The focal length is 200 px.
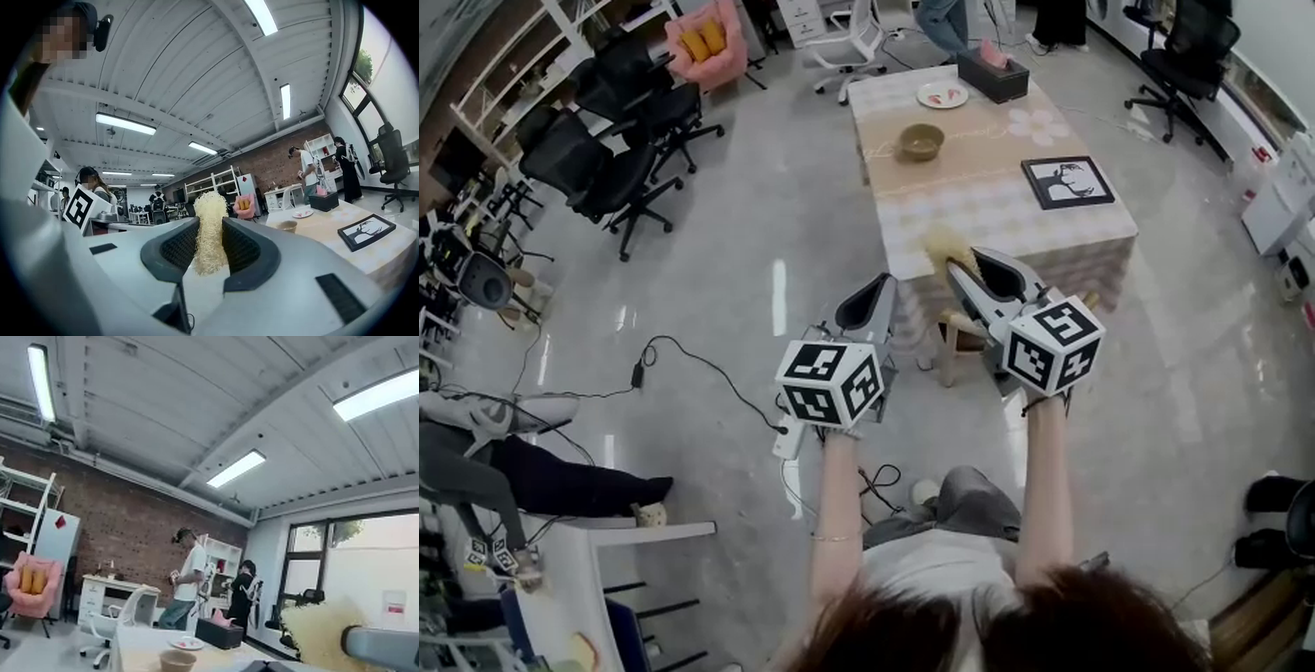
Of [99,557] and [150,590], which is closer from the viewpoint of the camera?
[150,590]

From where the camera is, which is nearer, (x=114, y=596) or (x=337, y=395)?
(x=337, y=395)

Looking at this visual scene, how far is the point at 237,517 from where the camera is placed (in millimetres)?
4423

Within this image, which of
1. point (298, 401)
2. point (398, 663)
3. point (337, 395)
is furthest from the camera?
point (298, 401)

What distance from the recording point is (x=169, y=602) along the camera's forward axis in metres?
3.678

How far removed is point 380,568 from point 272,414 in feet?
8.303

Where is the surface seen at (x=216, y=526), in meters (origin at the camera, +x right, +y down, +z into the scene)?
(0.154, 0.497, 4.581)

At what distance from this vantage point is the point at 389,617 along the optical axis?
130.6 cm

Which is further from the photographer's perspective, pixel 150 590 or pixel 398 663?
pixel 150 590

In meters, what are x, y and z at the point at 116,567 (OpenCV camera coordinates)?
(-1.726, 1.047, 3.512)

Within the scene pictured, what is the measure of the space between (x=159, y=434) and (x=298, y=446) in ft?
6.421

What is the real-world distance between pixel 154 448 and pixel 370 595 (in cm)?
408.4

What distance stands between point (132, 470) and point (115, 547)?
4.519ft

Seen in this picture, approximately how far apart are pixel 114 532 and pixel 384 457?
4366 millimetres

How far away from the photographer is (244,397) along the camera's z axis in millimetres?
2110

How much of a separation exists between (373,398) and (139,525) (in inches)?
153.17

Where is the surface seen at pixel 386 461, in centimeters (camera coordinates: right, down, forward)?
(214.7, -70.3, 196.9)

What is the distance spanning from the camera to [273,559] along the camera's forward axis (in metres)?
3.756

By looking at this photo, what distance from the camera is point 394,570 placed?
1.855 m

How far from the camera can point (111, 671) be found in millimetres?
706

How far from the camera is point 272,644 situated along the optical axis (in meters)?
2.749

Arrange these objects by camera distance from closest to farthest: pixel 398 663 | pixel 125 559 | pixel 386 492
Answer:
1. pixel 398 663
2. pixel 386 492
3. pixel 125 559

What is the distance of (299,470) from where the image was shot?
2.867m
